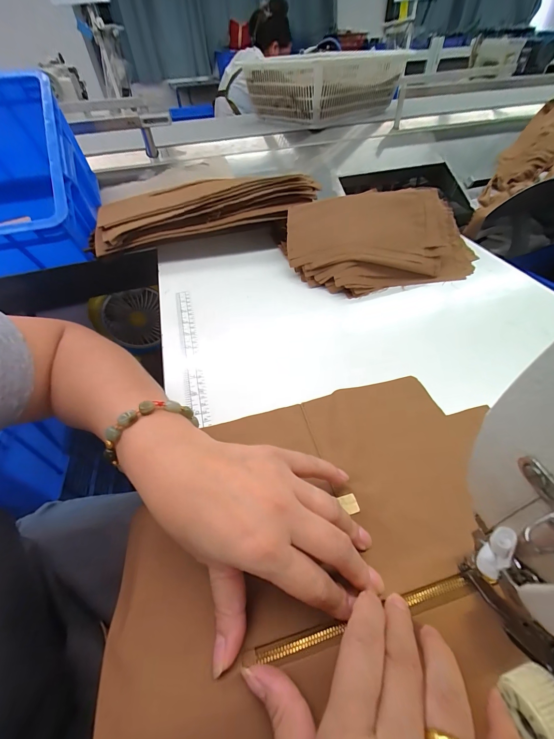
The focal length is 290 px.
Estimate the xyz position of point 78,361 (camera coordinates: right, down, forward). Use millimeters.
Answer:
(-178, -8, 262)

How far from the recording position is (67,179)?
0.504m

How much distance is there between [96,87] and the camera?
150.2cm

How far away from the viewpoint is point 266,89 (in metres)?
0.833

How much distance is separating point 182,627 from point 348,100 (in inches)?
45.40

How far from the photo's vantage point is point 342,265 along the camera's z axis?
0.415 meters

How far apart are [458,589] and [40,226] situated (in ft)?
2.174

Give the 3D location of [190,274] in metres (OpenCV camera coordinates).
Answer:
(-0.141, -0.154, 0.477)

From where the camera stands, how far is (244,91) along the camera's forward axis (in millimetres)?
1592

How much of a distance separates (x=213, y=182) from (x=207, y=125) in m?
0.674

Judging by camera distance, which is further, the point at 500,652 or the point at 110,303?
the point at 110,303

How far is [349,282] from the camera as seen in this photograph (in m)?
0.415

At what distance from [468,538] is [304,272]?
365mm

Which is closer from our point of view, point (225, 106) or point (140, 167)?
point (140, 167)

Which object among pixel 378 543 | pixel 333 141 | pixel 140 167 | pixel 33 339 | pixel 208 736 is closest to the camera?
pixel 208 736

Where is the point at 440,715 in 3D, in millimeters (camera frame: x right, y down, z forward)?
(71, 150, 127)

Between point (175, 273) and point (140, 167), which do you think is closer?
point (175, 273)

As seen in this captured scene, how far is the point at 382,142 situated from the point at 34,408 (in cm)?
107.7

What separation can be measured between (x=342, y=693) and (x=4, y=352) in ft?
1.027

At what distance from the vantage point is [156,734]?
162 millimetres

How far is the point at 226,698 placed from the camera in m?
0.167

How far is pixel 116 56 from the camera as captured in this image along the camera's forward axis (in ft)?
4.003

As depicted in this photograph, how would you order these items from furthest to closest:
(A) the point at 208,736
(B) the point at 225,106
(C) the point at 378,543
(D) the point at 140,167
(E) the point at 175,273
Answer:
(B) the point at 225,106
(D) the point at 140,167
(E) the point at 175,273
(C) the point at 378,543
(A) the point at 208,736
